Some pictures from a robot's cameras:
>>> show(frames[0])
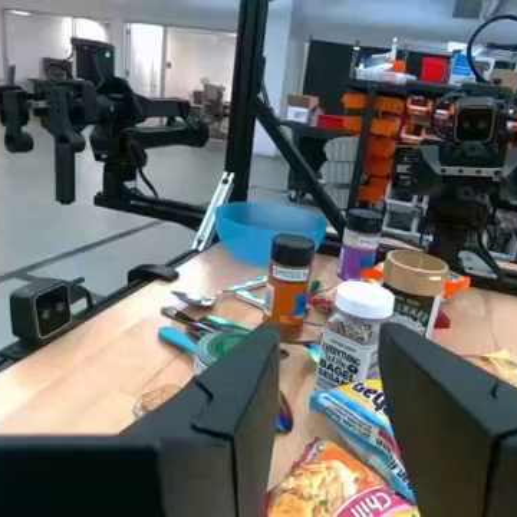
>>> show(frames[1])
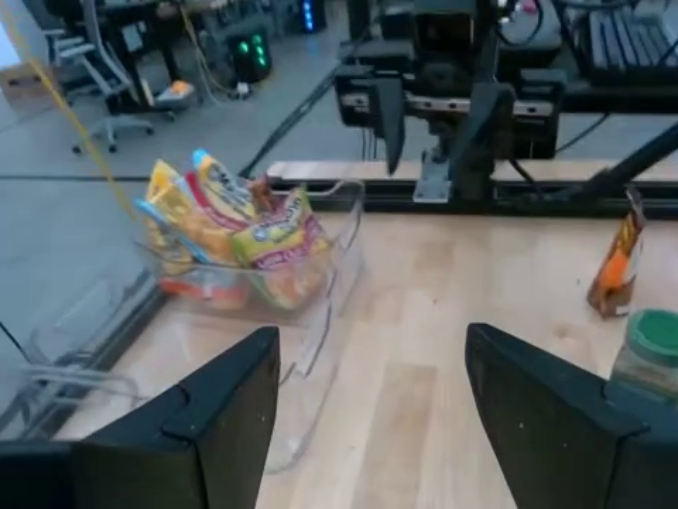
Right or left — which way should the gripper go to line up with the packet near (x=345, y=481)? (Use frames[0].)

Right.

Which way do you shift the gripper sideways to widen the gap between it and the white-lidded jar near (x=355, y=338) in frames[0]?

Left.

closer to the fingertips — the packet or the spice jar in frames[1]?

The spice jar.

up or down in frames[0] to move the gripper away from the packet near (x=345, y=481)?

Up.

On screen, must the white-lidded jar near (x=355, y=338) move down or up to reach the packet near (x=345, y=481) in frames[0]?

Down.

